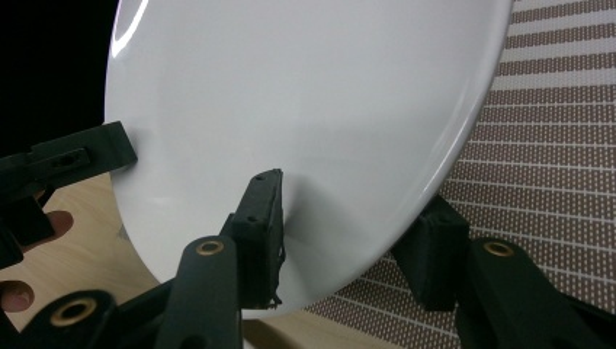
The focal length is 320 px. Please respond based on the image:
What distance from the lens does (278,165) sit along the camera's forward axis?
108 millimetres

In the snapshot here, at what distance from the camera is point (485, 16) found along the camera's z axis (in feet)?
0.22

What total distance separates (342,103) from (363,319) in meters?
0.12

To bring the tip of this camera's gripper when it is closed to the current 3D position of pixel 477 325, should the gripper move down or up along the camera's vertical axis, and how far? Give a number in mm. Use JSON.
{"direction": "down", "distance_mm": 25}

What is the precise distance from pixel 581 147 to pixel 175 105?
0.672ft

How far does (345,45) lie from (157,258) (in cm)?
12.0

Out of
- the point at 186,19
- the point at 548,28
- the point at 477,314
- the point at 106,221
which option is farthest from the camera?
the point at 106,221

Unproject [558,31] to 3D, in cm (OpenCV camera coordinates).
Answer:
(15.1, -8.6, 18.8)

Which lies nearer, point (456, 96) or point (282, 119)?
point (456, 96)

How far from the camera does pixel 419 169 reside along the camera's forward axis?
74 mm

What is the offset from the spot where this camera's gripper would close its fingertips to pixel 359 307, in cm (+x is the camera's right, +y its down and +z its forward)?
(1.8, 6.2, 5.0)

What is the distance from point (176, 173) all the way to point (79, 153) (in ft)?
0.16

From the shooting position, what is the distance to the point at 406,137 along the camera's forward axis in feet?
0.25

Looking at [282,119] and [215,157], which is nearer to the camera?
[282,119]

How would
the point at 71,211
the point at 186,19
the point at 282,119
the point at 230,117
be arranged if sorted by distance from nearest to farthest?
the point at 282,119, the point at 230,117, the point at 186,19, the point at 71,211

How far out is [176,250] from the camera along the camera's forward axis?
0.13 metres

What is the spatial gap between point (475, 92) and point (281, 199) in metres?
0.06

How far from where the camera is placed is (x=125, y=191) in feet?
0.57

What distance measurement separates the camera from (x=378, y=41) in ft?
0.28

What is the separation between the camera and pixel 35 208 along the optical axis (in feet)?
0.58

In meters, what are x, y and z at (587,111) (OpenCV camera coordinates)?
(0.142, -0.032, 0.159)

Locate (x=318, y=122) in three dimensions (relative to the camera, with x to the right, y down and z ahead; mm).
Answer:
(3, -15, 95)

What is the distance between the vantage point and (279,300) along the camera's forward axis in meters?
0.09

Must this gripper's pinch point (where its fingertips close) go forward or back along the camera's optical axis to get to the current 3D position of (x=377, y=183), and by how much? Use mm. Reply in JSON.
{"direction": "back", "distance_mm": 31}

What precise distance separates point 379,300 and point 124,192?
150 millimetres

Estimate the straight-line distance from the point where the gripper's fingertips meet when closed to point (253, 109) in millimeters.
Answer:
46

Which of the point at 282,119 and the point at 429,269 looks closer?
the point at 429,269
